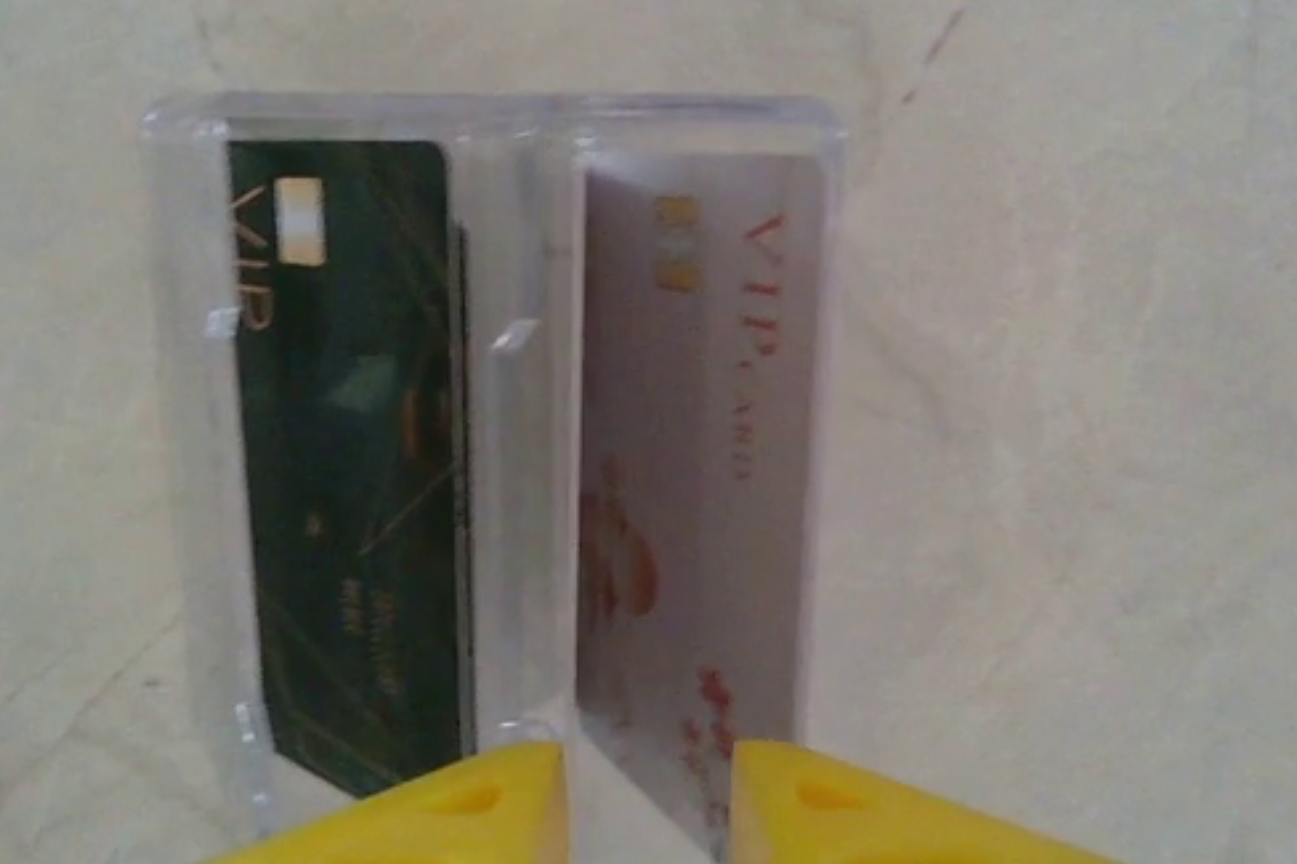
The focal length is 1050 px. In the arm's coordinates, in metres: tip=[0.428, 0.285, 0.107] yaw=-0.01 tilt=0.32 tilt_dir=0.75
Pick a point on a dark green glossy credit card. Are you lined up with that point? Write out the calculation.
Dark green glossy credit card: at (341, 509)
Spot straight below the gripper: (523, 496)
Error right in the image ≈ -0.028 m
Error up in the image ≈ 0.013 m
Image right, in the arm's axes = (cos(yaw), sin(yaw)) = (cos(-0.01), sin(-0.01)) = (1.000, -0.010)
Image up, in the arm's axes = (-sin(yaw), cos(yaw)) = (0.010, 1.000)
Move = error right · image right + error up · image up = -0.028 · (1.000, -0.010) + 0.013 · (0.010, 1.000) = (-0.028, 0.013) m
Target = tip + move = (0.428, 0.285) + (-0.028, 0.013) = (0.400, 0.298) m
Length of the move = √((-0.028)² + 0.013²) = 0.031 m
Lined up (within 0.02 m)? 0.031 ≥ 0.02, so no
